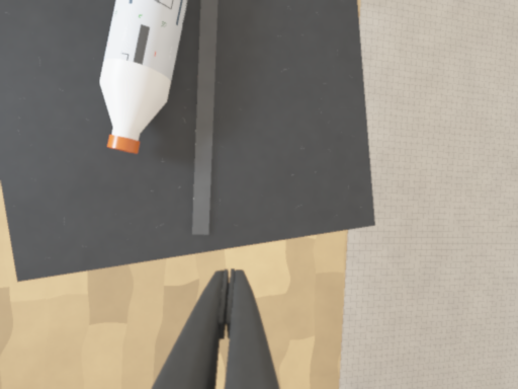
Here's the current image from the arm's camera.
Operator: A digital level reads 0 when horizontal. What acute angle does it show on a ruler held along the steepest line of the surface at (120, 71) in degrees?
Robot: about 17 degrees
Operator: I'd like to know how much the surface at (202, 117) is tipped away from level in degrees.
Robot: about 0 degrees
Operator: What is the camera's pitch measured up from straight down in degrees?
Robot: about 13 degrees
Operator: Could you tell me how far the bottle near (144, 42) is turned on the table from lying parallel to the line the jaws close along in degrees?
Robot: about 76 degrees
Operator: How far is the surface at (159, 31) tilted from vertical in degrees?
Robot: about 60 degrees
